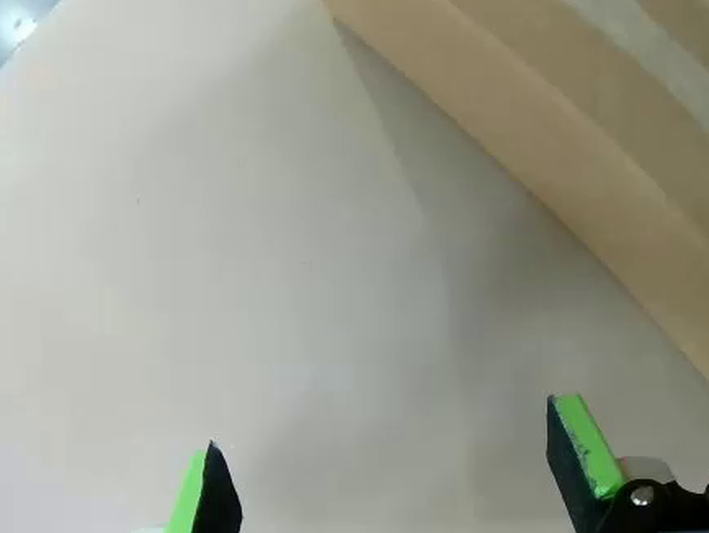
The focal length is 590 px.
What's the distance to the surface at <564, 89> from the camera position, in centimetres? 13.6 centimetres or so.
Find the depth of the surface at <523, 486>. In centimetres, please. Around 23.5 centimetres.
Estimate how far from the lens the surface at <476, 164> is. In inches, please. That's 9.8 inches.
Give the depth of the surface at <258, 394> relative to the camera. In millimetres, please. Maybe 258 millimetres.
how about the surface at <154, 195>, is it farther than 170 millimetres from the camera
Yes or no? yes
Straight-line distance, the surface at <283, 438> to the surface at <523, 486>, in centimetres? approx 10.7 centimetres
